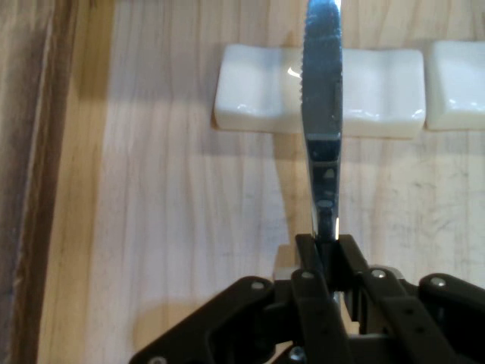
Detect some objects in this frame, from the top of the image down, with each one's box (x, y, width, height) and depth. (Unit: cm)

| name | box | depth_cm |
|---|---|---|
| white ceramic cutlery rest | [426, 41, 59, 89] | 22.9 |
| white ceramic cutlery rest | [215, 45, 211, 94] | 23.7 |

